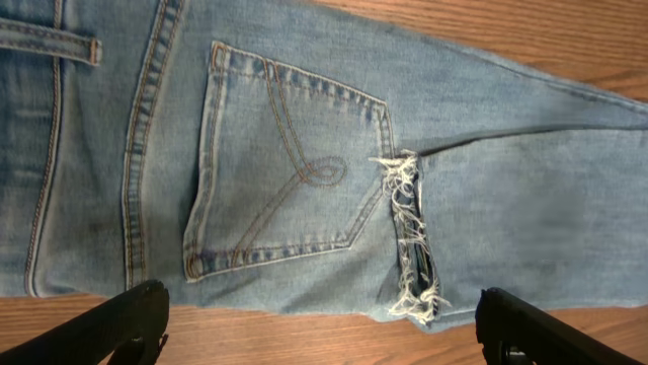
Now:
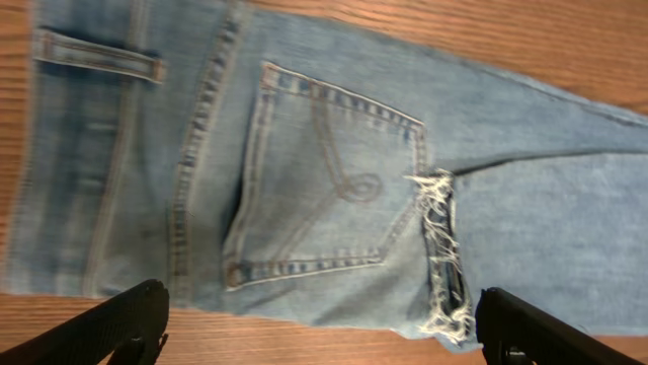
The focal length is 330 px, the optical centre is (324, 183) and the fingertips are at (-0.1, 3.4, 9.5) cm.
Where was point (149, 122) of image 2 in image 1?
[88, 107]
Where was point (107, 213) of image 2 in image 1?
[49, 206]
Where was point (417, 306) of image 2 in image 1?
[387, 289]
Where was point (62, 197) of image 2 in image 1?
out of view
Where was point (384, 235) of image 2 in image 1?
[351, 219]
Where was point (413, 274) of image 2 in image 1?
[382, 257]
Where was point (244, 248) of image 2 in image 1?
[205, 238]
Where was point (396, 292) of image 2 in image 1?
[365, 276]
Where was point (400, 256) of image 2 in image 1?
[368, 239]
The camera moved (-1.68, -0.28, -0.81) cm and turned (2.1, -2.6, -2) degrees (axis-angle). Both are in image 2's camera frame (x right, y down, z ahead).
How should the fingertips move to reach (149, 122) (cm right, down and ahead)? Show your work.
Same point in image 1: (88, 107)
Lens distortion: small
Without the rotation = (88, 107) rotated by (-2.1, 2.6, 2) degrees = (114, 114)
Parallax in x = 114 - 149 = -35 px
Pixels from centre = 114 - 324 = -210 px
Depth = (focal length × move right - pixels from centre × move ahead) / parallax = (330 × (-1.68) - (-210) × (-0.81)) / (-35) = (-554.4 - 170.1) / (-35) = -724.5 / (-35) = 20.7 cm
Right of the camera = (x - centre x) × depth / focal length = (149 - 324) × 20.7 / 330 = -11.0 cm
Down from the camera = (y - centre y) × depth / focal length = (122 - 183) × 20.7 / 330 = -3.8 cm
Offset = (right, down, depth) - fingertips = (-11.0, -3.8, 20.7) - (-0.1, 3.4, 9.5) = (-10.9, -7.2, 11.2) cm
Between the fingers? no
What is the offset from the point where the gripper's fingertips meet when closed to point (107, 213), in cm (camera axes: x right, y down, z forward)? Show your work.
Same point in image 1: (49, 206)
Lens distortion: small
Without the rotation = (49, 206) rotated by (-2.1, 2.6, 2) degrees = (72, 208)
Parallax in x = 72 - 107 = -35 px
Pixels from centre = 72 - 324 = -252 px
Depth = (focal length × move right - pixels from centre × move ahead) / parallax = (330 × (-1.68) - (-252) × (-0.81)) / (-35) = (-554.4 - 204.12) / (-35) = -758.52 / (-35) = 21.7 cm
Right of the camera = (x - centre x) × depth / focal length = (107 - 324) × 21.7 / 330 = -14.3 cm
Down from the camera = (y - centre y) × depth / focal length = (213 - 183) × 21.7 / 330 = 2.0 cm
Offset = (right, down, depth) - fingertips = (-14.3, 2.0, 21.7) - (-0.1, 3.4, 9.5) = (-14.2, -1.4, 12.2) cm
Between the fingers? no
